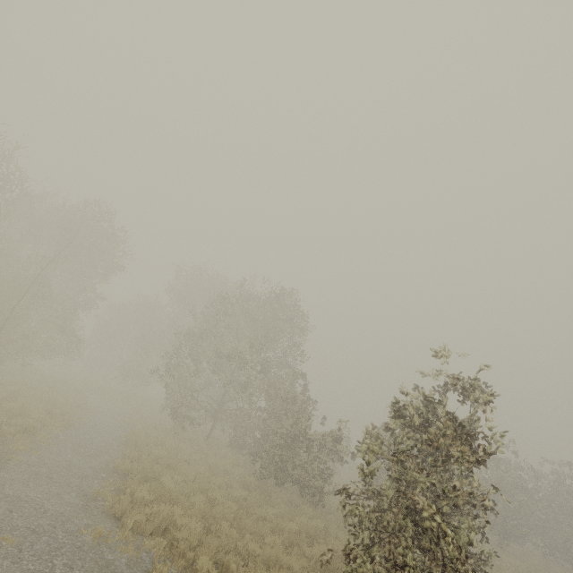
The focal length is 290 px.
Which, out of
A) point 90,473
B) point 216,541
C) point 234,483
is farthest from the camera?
point 234,483

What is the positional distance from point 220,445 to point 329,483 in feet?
30.3

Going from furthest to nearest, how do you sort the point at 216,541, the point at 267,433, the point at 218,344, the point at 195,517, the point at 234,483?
the point at 218,344
the point at 267,433
the point at 234,483
the point at 195,517
the point at 216,541

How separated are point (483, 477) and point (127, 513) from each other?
22.8m

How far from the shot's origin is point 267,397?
1778 cm

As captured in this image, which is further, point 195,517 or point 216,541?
point 195,517

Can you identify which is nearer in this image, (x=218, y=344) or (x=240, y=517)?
(x=240, y=517)

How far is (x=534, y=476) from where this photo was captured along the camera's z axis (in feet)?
65.9

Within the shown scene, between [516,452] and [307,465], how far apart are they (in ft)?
54.9

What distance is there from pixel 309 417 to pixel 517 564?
14410 mm

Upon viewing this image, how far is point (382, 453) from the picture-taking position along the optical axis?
7.28 metres

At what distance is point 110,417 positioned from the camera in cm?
1897

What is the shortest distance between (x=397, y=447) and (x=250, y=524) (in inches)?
245

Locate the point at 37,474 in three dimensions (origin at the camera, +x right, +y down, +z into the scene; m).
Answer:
(-7.40, 5.56, 8.50)

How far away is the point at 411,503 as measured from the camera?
6.14 m

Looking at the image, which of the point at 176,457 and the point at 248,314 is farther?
the point at 248,314

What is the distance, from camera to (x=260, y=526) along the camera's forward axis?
909cm

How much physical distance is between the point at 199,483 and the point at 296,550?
413 centimetres

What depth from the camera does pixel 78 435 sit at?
1320 centimetres

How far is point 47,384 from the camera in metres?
19.7

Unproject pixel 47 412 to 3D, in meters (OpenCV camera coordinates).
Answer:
(-11.98, 6.31, 14.38)

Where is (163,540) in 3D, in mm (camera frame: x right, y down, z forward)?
(-3067, 6323, 7137)

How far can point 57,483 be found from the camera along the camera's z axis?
837 centimetres
